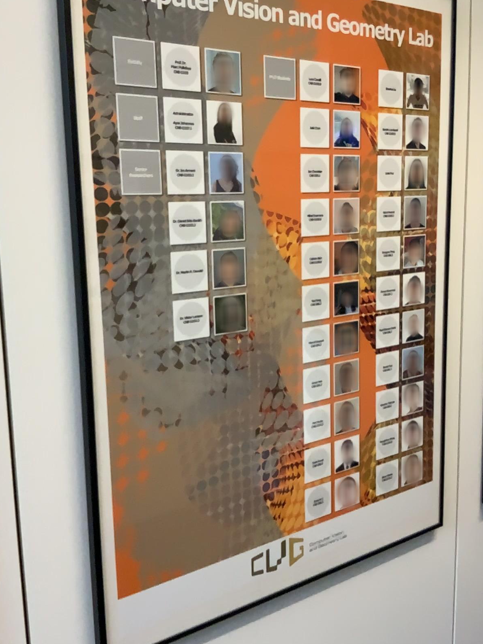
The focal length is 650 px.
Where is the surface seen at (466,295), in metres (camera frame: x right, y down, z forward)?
(0.57, -0.07, 1.65)

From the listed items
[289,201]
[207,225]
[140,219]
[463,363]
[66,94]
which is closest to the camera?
[66,94]

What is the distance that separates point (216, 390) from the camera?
1.26 metres

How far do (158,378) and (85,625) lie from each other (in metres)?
0.46

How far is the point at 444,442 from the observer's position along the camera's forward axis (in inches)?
65.9

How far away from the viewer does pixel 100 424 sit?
113 centimetres

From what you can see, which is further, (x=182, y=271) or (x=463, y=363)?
(x=463, y=363)

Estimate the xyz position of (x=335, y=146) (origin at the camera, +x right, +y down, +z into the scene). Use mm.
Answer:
(193, -361, 1330)

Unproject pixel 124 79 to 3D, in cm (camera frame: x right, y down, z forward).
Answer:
(-19, -40, 107)

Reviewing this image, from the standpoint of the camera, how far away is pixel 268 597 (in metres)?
1.42

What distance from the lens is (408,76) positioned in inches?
56.0

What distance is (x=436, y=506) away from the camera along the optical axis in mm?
1692

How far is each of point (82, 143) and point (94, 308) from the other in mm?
269

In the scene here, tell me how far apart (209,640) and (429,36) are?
1.38 metres

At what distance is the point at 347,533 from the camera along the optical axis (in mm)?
1504

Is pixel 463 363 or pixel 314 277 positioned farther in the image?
pixel 463 363

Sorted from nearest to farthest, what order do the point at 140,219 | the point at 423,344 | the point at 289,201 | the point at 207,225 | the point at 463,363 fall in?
the point at 140,219 < the point at 207,225 < the point at 289,201 < the point at 423,344 < the point at 463,363

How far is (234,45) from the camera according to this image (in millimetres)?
1172

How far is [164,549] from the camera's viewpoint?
1242 millimetres

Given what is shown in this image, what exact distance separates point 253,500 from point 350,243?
22.4 inches

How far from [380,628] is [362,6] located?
4.78 ft

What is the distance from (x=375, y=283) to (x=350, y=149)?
0.30 metres

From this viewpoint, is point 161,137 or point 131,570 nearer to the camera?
point 161,137
